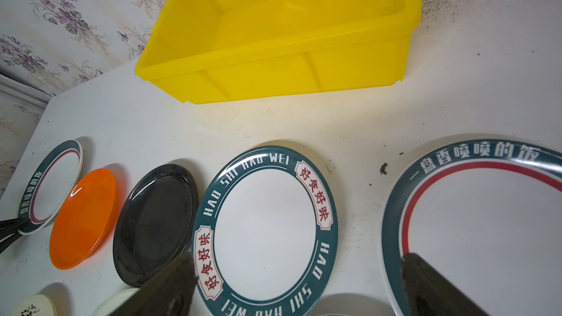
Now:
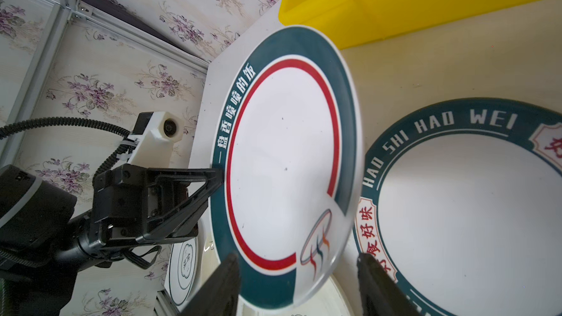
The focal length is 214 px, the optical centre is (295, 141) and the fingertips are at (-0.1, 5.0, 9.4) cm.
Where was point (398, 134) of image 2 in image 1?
[231, 171]
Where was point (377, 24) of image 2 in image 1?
[219, 90]
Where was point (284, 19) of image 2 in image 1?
[139, 72]
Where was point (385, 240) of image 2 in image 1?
[217, 259]
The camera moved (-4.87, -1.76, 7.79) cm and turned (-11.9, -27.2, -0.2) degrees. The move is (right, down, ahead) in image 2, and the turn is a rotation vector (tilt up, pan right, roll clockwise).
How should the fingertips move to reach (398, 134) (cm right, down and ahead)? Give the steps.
In image 1: (231, 171)
Lens distortion: small
With the camera's turn undone = (231, 171) rotated by (11.9, 27.2, 0.2) degrees = (335, 125)
Disparity in x = 335 - 398 = -63 px
Pixels from centre = 335 - 295 = 40 px
Depth = (focal length * move right - pixels from centre * move ahead) / disparity = (214 * (-4.87) - 40 * 7.79) / (-63) = (-1042.18 - 311.6) / (-63) = -1353.78 / (-63) = 21.5 cm
Right of the camera = (x - centre x) * depth / focal length = (398 - 295) * 21.5 / 214 = 10.3 cm
Down from the camera = (y - centre y) * depth / focal length = (134 - 141) * 21.5 / 214 = -0.7 cm
Offset = (right, down, depth) - fingertips = (10.3, -0.7, 21.5) - (-0.1, 5.0, 9.4) = (10.4, -5.7, 12.1) cm
Between the fingers? no
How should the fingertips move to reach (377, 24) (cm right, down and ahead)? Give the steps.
In image 1: (219, 90)
Lens distortion: small
With the camera's turn undone = (219, 90) rotated by (11.9, 27.2, 0.2) degrees = (323, 43)
Disparity in x = 323 - 377 = -54 px
Pixels from centre = 323 - 295 = 28 px
Depth = (focal length * move right - pixels from centre * move ahead) / disparity = (214 * (-4.87) - 28 * 7.79) / (-54) = (-1042.18 - 218.12) / (-54) = -1260.3 / (-54) = 23.3 cm
Right of the camera ~ 8.9 cm
Down from the camera ~ -12.0 cm
Offset = (right, down, depth) - fingertips = (8.9, -12.0, 23.3) - (-0.1, 5.0, 9.4) = (9.0, -17.0, 13.9) cm
Between the fingers? no
